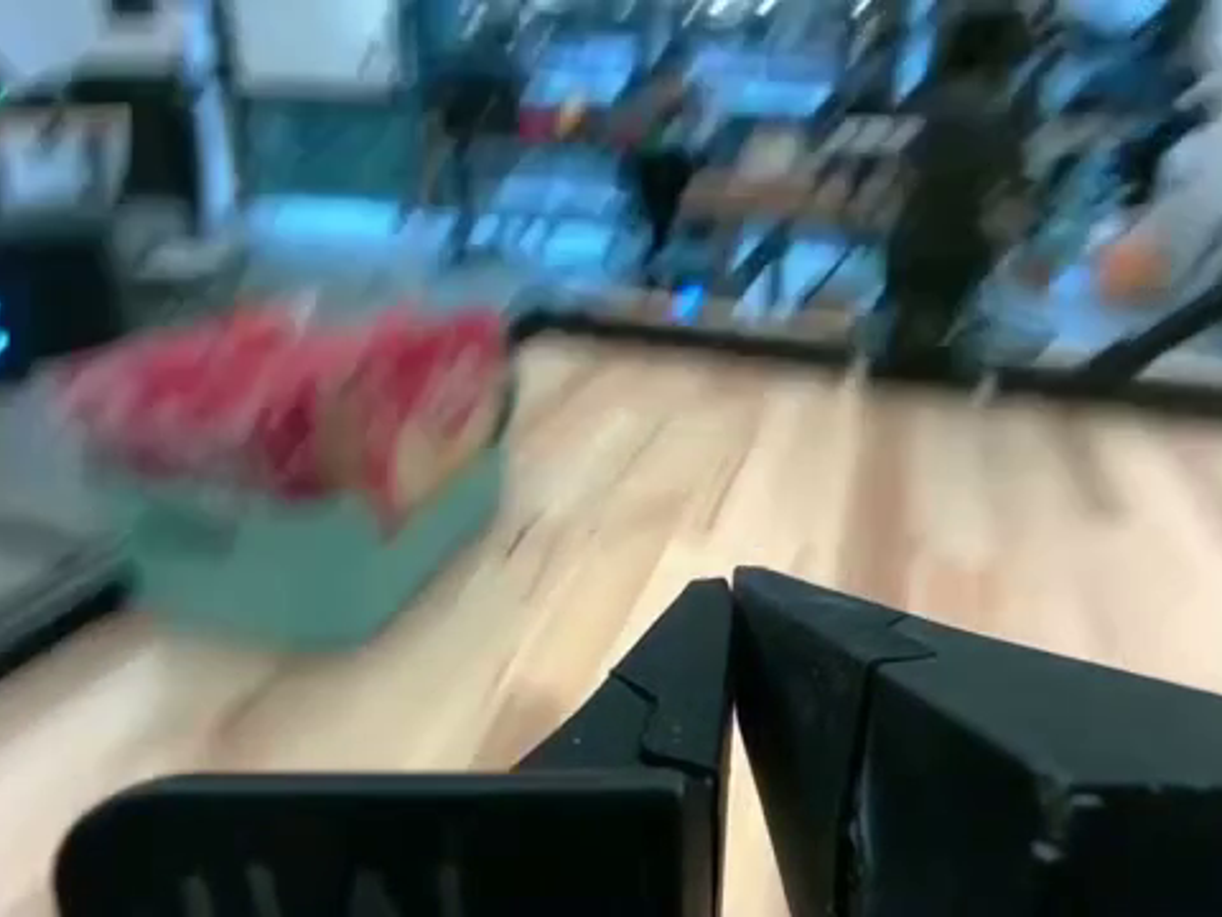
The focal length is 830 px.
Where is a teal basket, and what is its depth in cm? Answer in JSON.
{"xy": [288, 574], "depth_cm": 33.7}
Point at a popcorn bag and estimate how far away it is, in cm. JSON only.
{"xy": [294, 441], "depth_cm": 32.5}
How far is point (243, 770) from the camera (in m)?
0.312
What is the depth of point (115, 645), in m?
0.369
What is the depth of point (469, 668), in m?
0.373
